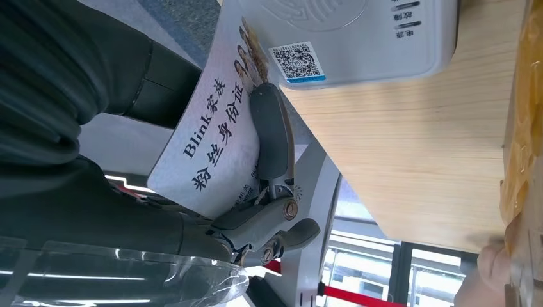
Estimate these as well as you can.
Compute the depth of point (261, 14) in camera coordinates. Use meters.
roughly 0.108 m
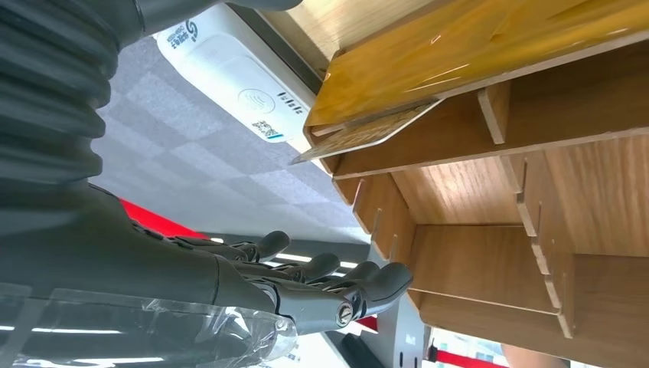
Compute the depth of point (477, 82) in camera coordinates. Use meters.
roughly 0.120 m
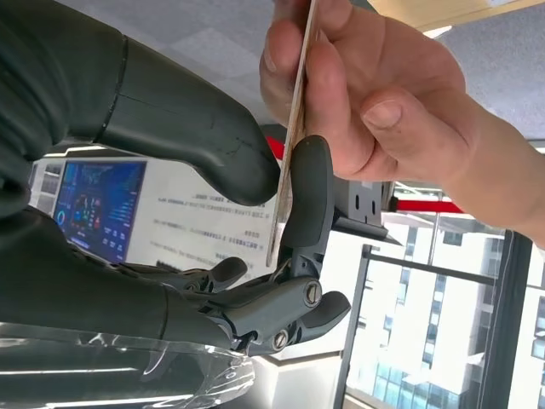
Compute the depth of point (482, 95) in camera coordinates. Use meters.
roughly 2.241 m
